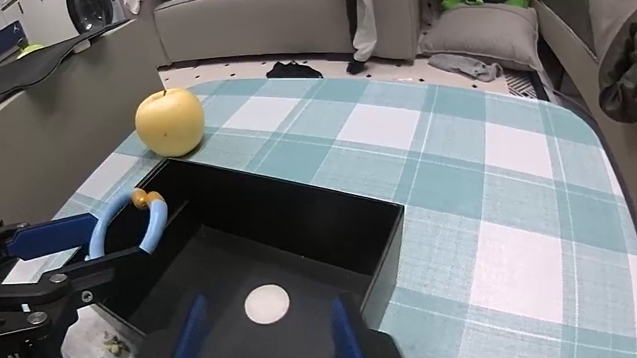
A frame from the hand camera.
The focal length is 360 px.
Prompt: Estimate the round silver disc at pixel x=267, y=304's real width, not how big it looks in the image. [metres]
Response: 0.030 m

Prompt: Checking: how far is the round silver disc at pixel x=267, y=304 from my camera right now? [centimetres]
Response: 22.9 cm

